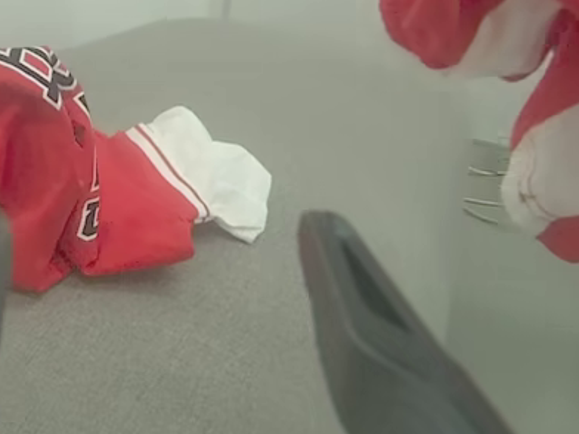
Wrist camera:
> I need to know if the surface at column 50, row 278 is closer than 300 millimetres to the camera.
no
> So which is further, the surface at column 74, row 300 or the surface at column 409, row 422?
the surface at column 74, row 300
> Is the camera closer to the surface at column 48, row 304 than to the surface at column 142, row 101?
yes
> Tell me how far into the scene the surface at column 61, row 298 sits, measured from the camera. I need it in millimeters. Spell it out.
four hundred six millimetres
> What's the camera depth reading for the surface at column 133, row 288? I need it in millimeters. Spell it out.
four hundred twenty-seven millimetres
